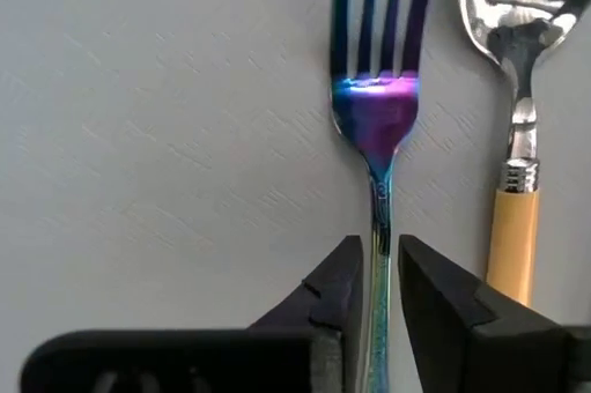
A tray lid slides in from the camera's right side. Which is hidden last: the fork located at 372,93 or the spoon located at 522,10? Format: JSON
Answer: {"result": "the fork"}
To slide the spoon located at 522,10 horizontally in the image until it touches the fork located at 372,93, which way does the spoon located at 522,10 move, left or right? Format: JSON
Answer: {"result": "left"}
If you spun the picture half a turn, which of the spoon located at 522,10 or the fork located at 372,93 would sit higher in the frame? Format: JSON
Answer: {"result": "the fork"}
